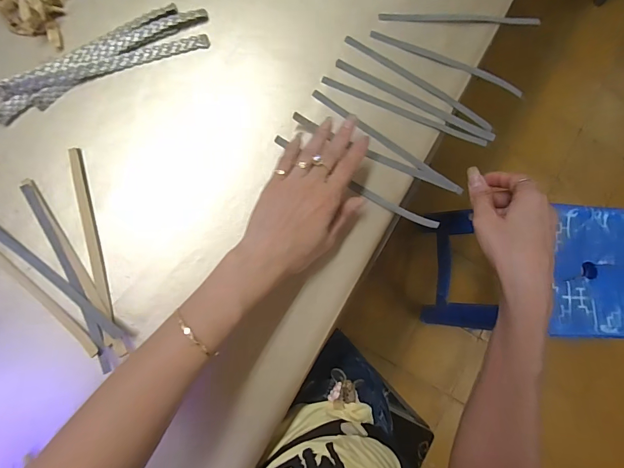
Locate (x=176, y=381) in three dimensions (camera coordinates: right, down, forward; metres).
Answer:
(-0.094, 0.104, 0.262)

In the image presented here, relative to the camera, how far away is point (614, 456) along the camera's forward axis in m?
1.217

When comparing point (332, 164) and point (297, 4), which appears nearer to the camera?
point (332, 164)

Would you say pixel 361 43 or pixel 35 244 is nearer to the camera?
pixel 35 244

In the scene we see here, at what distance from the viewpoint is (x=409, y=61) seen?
408 mm

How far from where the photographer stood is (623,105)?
1314 mm

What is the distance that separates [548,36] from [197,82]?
1457 millimetres

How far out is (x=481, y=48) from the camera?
0.414 meters

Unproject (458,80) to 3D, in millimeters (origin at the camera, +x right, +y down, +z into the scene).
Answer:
(166, -173, 411)

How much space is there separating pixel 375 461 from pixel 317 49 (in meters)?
0.422

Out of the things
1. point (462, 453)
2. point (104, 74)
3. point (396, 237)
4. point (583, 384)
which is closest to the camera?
point (462, 453)

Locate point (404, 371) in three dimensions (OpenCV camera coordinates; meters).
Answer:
(0.278, 0.410, 1.095)

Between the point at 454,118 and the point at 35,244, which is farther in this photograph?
the point at 454,118

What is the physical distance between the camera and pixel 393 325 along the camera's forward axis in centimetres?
112.2

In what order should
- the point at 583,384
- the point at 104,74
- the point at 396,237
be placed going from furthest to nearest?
the point at 583,384 > the point at 396,237 > the point at 104,74

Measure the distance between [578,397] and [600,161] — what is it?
891 mm

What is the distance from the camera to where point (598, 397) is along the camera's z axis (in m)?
1.357

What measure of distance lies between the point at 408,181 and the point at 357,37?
167 mm

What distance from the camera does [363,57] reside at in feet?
1.316

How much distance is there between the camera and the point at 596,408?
1341 mm

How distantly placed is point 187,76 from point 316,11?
0.503 feet

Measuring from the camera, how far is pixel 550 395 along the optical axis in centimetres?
142.6

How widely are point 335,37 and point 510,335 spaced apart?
0.341 metres
